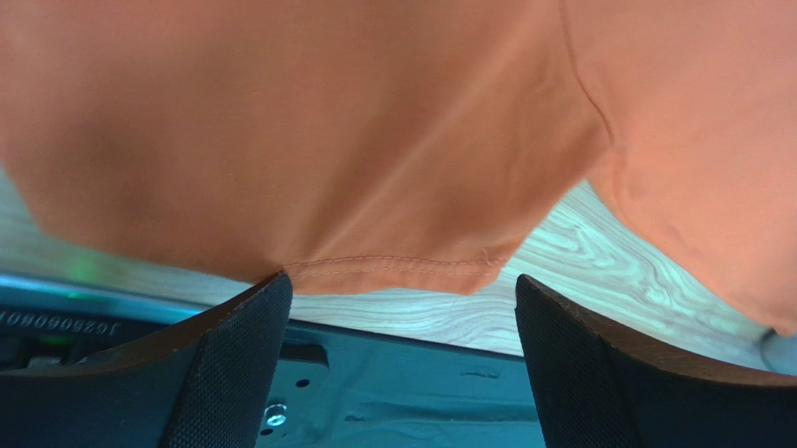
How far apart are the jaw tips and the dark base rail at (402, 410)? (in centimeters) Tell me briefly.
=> My estimate: 13.2 centimetres.
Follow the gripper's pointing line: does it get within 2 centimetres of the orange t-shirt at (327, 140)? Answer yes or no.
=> No
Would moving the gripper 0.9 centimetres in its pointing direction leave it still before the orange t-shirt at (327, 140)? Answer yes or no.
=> Yes
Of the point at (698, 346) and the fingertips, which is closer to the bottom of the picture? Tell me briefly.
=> The point at (698, 346) is nearer the bottom of the picture than the fingertips.
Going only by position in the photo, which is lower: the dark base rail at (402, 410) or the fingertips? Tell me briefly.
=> In the photo, the dark base rail at (402, 410) appears lower than the fingertips.
